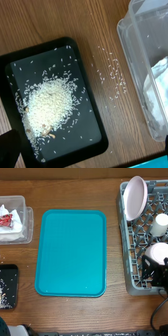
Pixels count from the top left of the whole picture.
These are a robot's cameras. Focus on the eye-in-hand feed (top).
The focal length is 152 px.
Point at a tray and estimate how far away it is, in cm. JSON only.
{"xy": [79, 79], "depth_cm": 36.6}
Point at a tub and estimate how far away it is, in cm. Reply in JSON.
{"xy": [131, 55], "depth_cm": 37.4}
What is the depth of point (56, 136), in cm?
36.3
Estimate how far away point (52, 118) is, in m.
0.360
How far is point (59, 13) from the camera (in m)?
0.360
